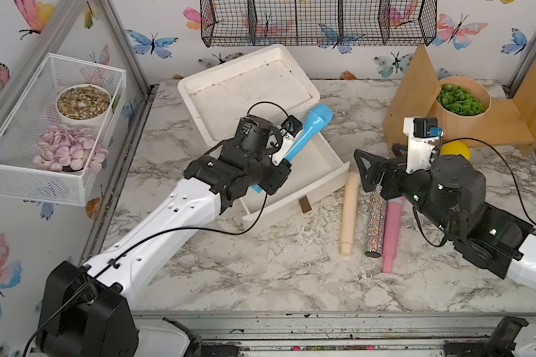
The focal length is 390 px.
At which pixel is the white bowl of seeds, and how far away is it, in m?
(78, 103), 0.735 m
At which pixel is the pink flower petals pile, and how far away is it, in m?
(63, 147), 0.637 m
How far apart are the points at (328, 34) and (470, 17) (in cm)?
39.8
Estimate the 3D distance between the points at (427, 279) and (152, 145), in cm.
79.5
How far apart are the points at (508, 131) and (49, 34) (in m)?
1.097
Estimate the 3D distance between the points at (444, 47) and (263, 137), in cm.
75.5
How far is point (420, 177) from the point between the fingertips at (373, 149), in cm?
12.2
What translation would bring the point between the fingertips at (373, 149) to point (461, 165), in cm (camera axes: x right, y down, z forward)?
9.4, 1.1, -18.4
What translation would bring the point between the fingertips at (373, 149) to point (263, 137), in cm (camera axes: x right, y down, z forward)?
-19.5, -2.6, -8.5
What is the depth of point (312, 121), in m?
0.822
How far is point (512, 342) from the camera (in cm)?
64.3
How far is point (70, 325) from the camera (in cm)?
43.9
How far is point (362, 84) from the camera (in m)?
1.246
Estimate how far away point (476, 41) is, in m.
1.139
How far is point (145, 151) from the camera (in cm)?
108.4
